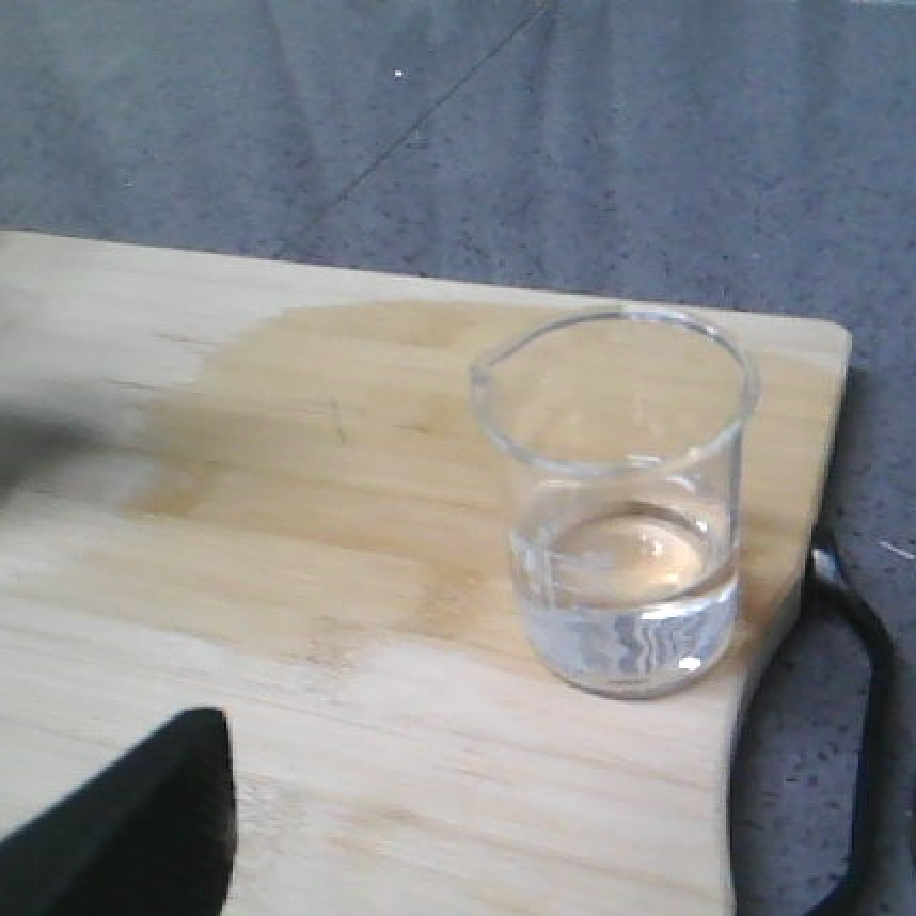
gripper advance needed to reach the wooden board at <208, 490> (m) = 0.142
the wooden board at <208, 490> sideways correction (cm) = 9.1 left
